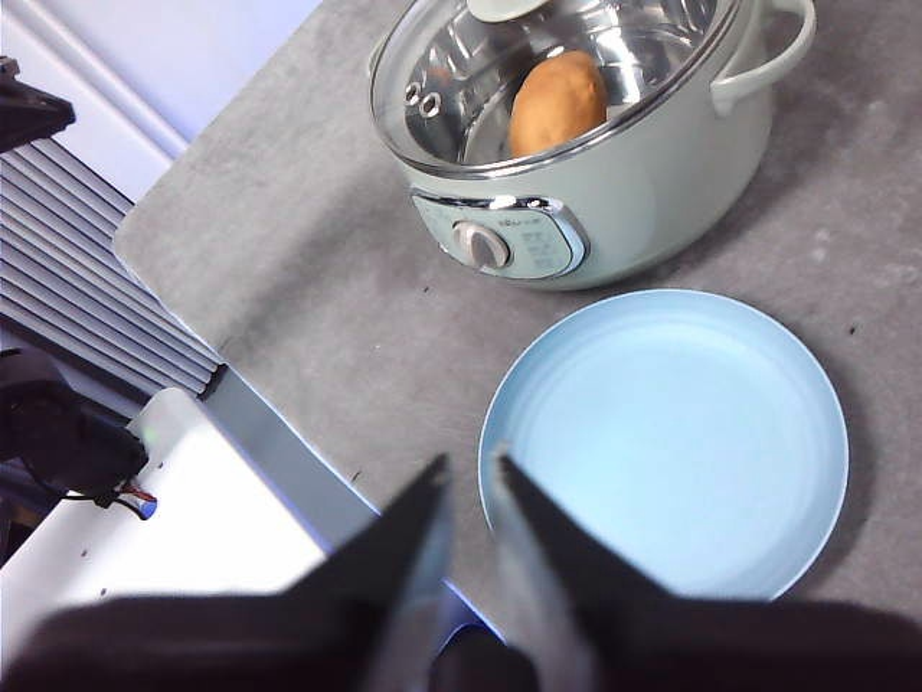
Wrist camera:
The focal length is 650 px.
Side of the plate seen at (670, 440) with respect to the end effector: left or right?
Right
Compute the distance along the gripper's forward axis from the finger tips to the plate.
0.216 metres
